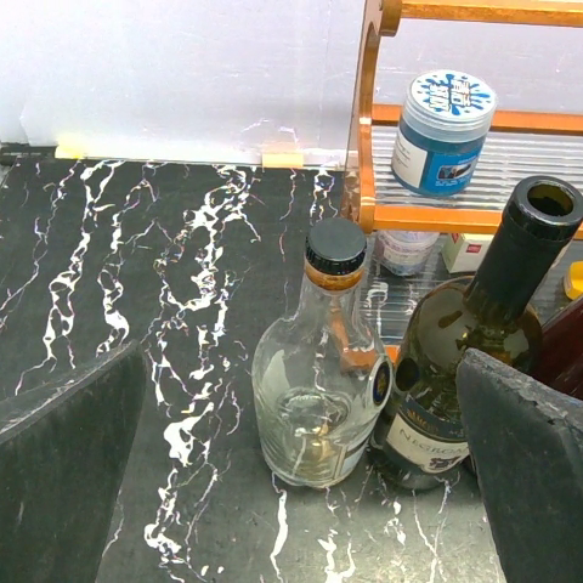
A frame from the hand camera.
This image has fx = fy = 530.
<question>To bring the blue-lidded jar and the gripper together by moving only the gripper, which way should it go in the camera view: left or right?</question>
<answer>right</answer>
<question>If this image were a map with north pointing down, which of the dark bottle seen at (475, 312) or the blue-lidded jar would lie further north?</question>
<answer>the dark bottle</answer>
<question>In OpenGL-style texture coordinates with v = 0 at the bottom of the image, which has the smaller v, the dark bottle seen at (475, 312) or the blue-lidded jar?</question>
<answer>the dark bottle</answer>
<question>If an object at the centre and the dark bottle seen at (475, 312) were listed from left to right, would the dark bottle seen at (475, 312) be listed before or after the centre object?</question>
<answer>after</answer>
